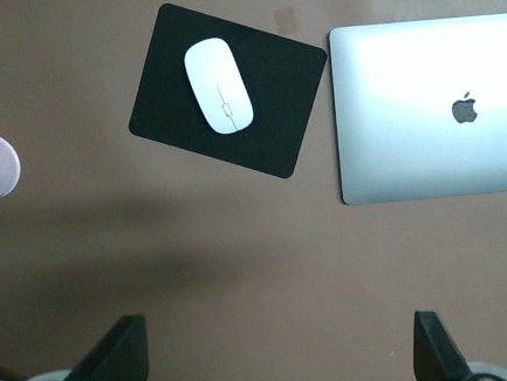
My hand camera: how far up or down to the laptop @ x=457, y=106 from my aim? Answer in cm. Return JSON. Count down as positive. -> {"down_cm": -8.3}
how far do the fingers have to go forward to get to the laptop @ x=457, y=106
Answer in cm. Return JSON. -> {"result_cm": 38.4}
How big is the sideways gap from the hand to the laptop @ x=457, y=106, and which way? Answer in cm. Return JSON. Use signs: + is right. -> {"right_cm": 18.3}
